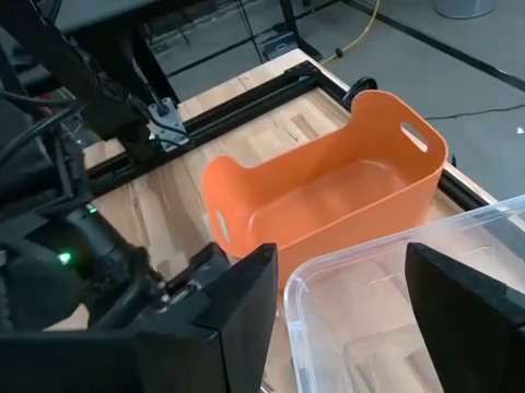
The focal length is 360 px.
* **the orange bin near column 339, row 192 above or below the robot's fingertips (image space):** above
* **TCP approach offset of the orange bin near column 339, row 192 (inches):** 16.1
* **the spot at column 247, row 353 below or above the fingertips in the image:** below
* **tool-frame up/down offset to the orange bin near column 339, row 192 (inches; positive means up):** -5.0
